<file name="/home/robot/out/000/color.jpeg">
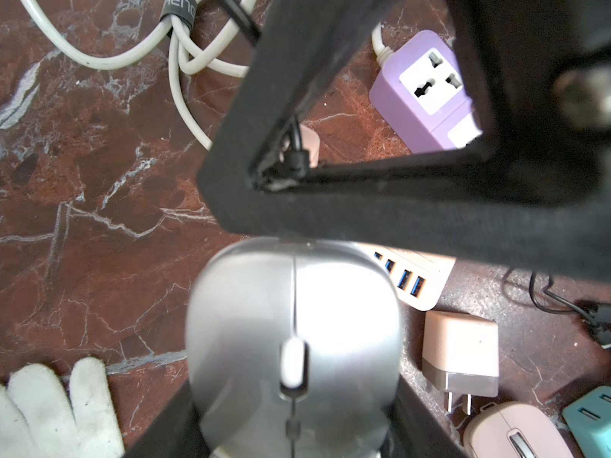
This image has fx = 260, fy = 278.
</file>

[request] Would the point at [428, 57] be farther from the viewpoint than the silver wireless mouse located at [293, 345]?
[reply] Yes
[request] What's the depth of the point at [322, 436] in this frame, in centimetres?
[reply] 6.5
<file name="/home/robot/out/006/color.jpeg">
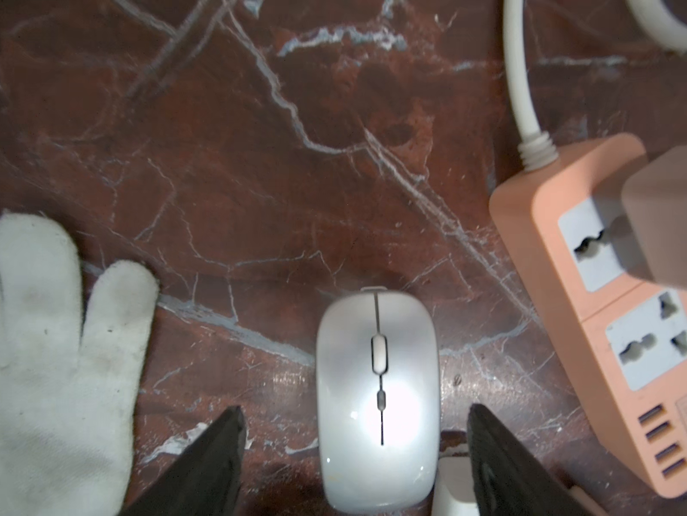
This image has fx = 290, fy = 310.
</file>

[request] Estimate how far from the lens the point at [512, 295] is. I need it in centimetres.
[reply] 14.4
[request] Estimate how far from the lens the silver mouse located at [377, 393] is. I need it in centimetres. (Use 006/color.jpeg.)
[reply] 12.4
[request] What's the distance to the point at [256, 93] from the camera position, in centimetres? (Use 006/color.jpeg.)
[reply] 12.7
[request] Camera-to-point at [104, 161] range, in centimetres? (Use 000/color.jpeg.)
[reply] 20.0
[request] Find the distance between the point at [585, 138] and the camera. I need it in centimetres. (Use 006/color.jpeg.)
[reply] 13.3
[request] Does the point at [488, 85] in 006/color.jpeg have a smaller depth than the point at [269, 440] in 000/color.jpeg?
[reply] No
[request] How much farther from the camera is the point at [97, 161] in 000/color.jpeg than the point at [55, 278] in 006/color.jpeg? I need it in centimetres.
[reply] 6.9
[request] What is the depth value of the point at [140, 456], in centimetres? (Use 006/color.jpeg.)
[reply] 15.3
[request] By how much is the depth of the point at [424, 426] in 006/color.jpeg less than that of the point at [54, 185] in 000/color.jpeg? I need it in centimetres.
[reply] 7.2
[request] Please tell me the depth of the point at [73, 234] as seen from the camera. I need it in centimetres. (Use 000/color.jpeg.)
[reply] 19.5
